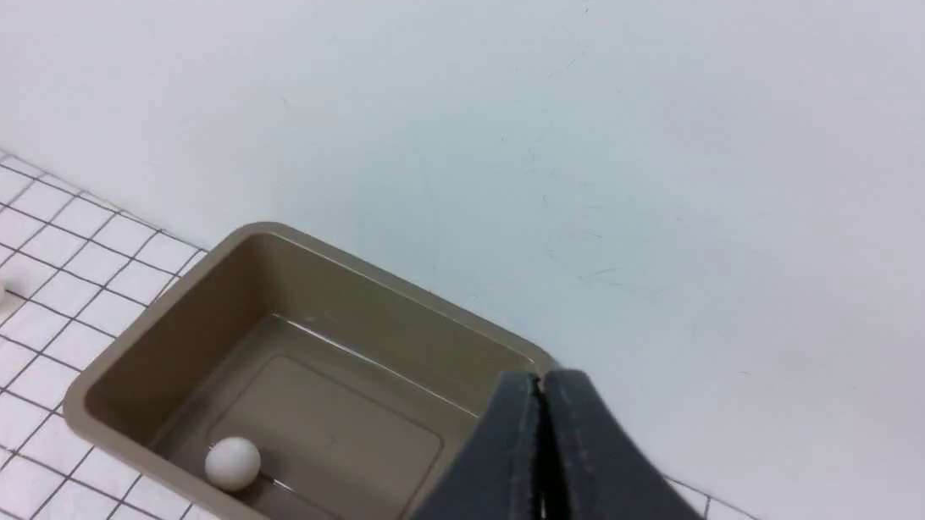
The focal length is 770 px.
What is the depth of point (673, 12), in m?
0.416
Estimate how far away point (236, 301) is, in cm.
70.2
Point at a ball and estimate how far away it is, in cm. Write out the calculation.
Pixel: (231, 466)
Opposite edges: (205, 464), (260, 464)
Size in pixels = 260 - 205 = 55 px
Physical size ~ 4.2 cm
Depth = focal length * physical size / size in pixels = 770 * 4.2 / 55 = 58.8 cm
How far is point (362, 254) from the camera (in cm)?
68.4
